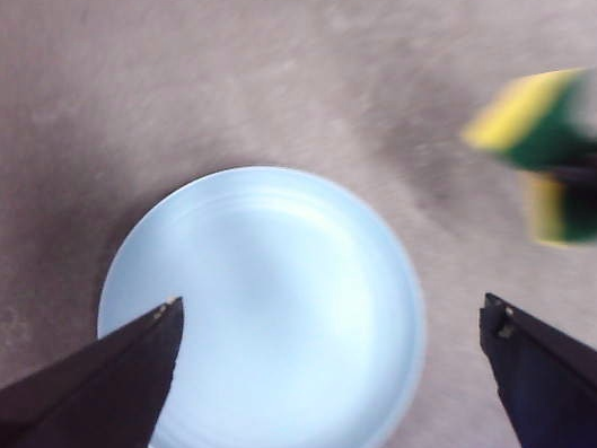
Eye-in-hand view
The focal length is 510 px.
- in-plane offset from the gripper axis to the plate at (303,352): 1.9 centimetres left, 13.2 centimetres down
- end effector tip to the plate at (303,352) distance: 21.2 centimetres
